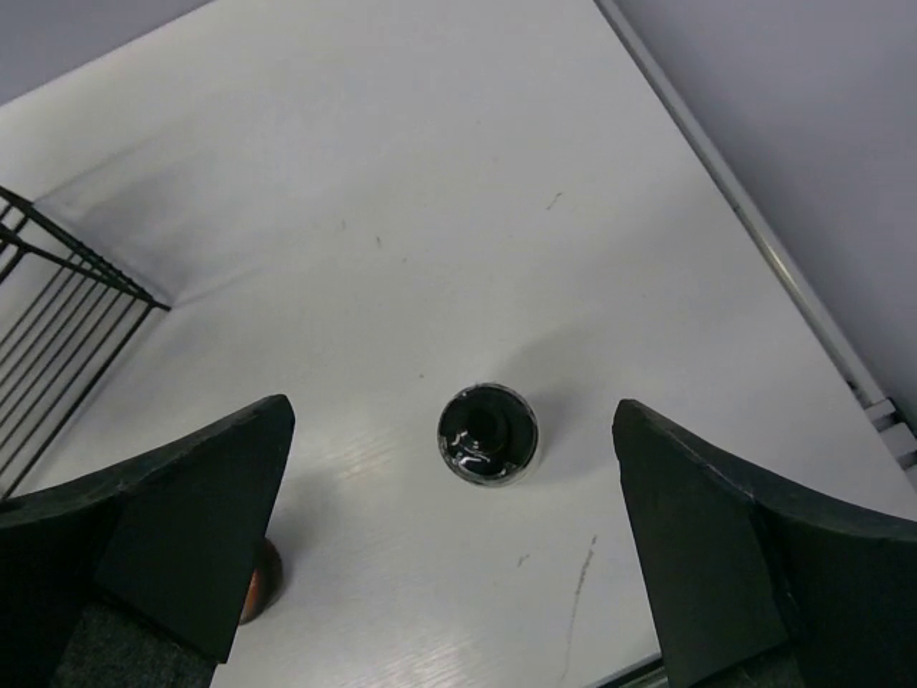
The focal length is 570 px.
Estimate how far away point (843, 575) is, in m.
0.055
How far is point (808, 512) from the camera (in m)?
0.074
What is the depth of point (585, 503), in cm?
40.8
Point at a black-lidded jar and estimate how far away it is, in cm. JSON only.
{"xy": [489, 426], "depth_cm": 31.5}
